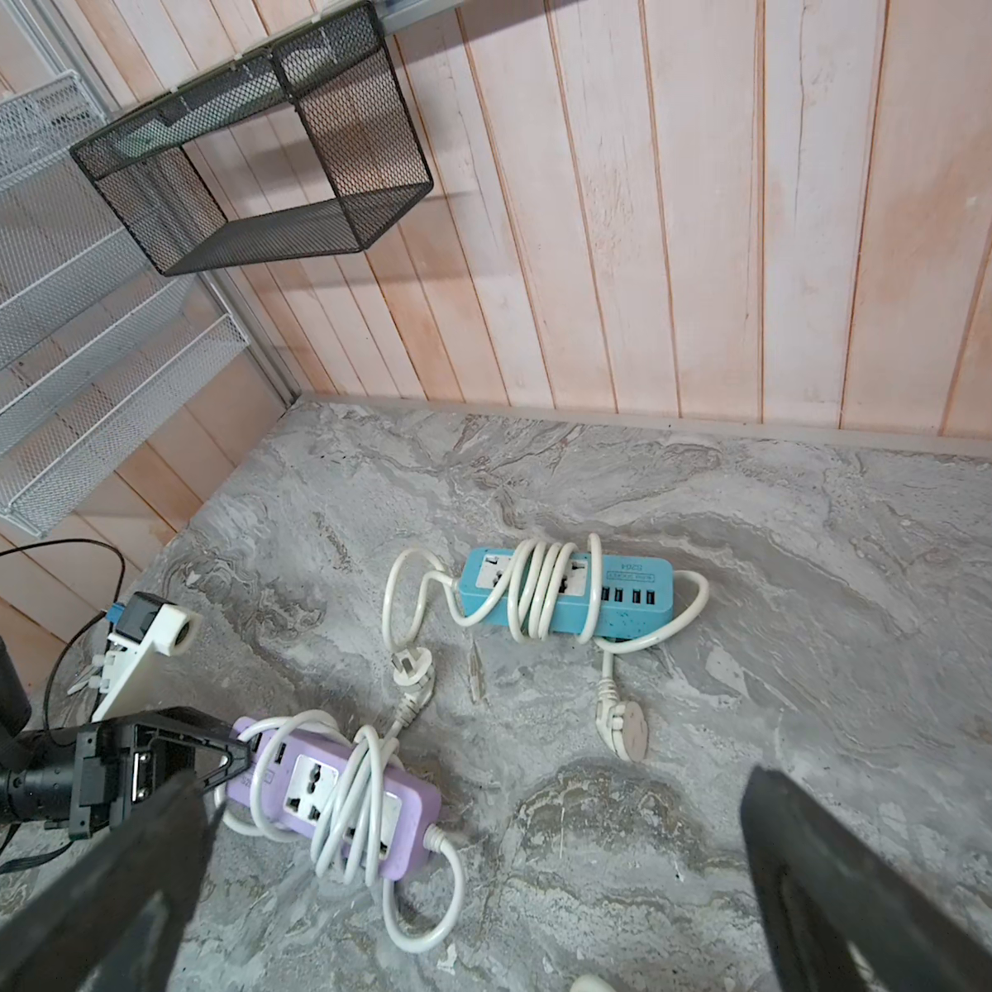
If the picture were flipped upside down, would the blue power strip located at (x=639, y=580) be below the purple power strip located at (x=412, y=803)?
yes
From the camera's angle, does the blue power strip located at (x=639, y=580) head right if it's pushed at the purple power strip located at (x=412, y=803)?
no
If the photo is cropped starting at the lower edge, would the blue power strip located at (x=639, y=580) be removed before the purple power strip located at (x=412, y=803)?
no
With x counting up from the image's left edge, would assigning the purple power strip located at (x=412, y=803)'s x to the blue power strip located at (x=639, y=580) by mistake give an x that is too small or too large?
too small
